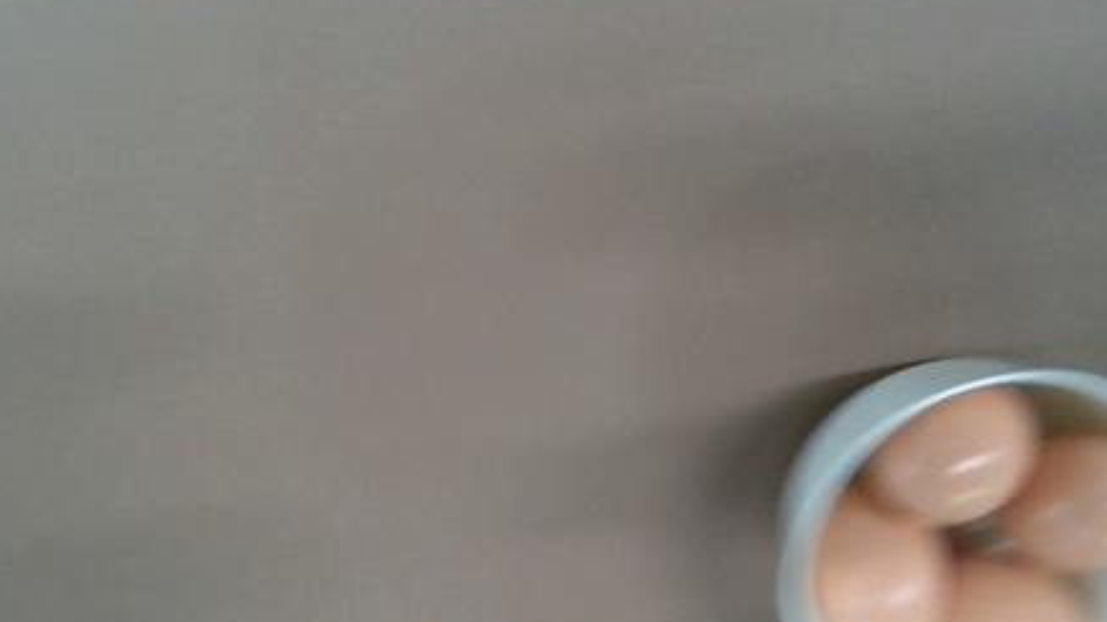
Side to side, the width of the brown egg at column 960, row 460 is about 5 centimeters.
